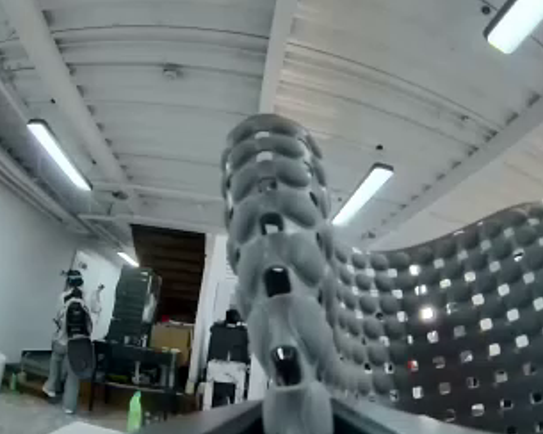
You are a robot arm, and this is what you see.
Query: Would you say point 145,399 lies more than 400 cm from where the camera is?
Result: No
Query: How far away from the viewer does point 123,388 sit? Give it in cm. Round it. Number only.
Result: 266
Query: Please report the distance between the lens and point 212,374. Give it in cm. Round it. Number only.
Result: 270
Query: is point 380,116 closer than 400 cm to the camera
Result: Yes
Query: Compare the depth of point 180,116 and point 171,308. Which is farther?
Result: point 171,308
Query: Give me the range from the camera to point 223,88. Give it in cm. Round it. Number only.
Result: 201
